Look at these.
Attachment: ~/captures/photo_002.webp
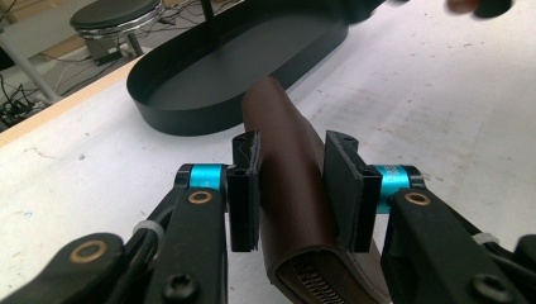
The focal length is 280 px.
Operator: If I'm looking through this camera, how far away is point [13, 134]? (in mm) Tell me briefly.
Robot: Depth: 298 mm.
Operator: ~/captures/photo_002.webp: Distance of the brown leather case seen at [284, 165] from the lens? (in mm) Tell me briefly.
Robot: 90 mm, roughly.
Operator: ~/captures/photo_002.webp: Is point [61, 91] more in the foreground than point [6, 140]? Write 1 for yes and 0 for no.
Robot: 0
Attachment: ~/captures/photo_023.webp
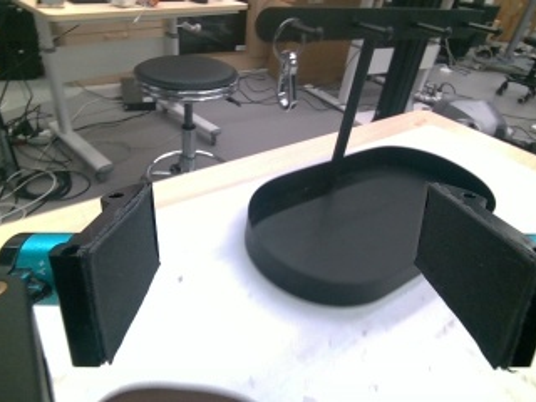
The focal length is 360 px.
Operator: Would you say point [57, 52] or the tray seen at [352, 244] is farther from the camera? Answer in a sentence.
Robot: Point [57, 52] sits farther back.
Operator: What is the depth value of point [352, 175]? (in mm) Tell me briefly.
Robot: Looks like 455 mm.
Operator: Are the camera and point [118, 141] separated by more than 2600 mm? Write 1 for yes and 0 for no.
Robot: 0
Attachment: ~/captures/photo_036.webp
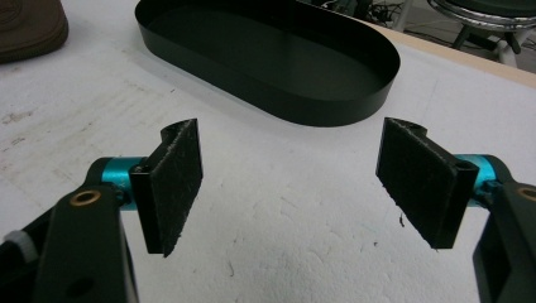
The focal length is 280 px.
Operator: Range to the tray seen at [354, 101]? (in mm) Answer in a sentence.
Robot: The depth is 217 mm.
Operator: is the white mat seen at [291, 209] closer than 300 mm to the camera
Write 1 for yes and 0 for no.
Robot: 1
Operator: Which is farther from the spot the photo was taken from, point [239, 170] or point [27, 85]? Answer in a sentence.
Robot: That's point [27, 85].
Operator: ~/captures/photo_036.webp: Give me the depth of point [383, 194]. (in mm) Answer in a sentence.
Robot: It's 192 mm away.
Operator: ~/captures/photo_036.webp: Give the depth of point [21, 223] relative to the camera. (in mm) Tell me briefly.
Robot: Looks like 169 mm.
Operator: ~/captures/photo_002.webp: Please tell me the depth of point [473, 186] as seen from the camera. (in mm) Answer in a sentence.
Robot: Its depth is about 179 mm.
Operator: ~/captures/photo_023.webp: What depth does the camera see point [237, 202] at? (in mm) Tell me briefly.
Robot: About 389 mm from the camera.
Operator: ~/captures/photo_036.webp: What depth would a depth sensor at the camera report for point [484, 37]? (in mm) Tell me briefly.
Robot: Roughly 1607 mm.
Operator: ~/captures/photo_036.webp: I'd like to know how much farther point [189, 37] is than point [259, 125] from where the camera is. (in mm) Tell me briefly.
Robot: Roughly 91 mm.
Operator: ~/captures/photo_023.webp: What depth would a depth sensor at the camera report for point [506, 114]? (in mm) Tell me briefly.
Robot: Looks like 2684 mm.
